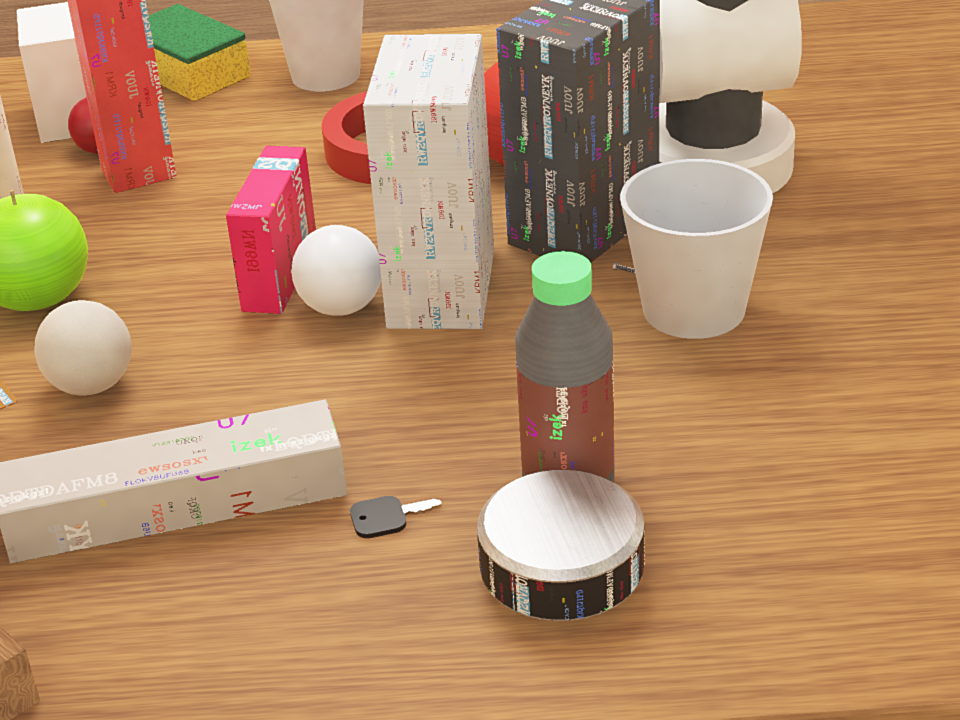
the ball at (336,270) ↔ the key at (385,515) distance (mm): 193
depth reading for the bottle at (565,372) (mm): 894
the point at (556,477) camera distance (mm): 918
